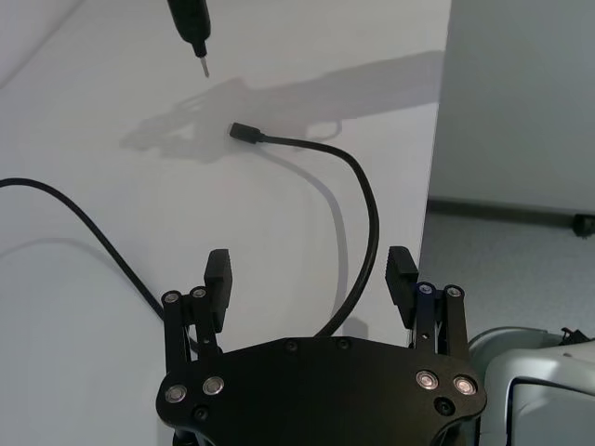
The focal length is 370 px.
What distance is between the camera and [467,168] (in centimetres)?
92.5

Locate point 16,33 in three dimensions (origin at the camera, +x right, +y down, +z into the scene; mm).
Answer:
(-356, -242, 461)

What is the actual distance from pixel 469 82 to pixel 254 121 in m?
0.59

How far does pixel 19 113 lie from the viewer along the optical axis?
1.328 ft

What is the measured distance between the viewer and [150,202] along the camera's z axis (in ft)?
0.99

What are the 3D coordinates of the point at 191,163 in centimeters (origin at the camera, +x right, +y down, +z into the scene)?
(-9.5, -5.5, 33.0)

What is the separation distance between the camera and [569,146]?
800 mm

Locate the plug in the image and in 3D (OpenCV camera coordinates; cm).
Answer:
(243, 131), at (-4.9, -8.5, 33.3)

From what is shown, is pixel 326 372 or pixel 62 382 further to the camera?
pixel 62 382

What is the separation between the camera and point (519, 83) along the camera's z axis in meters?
0.73

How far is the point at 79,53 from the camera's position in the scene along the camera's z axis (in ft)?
1.59

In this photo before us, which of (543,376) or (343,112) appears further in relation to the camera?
(543,376)

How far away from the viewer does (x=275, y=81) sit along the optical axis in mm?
396

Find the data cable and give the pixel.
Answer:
(371,215)

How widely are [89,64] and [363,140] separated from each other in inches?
14.81

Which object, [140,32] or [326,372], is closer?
[326,372]

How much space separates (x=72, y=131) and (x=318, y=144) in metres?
0.26

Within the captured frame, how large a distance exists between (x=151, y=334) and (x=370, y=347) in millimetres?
163

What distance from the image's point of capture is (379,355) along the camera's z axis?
0.11 metres
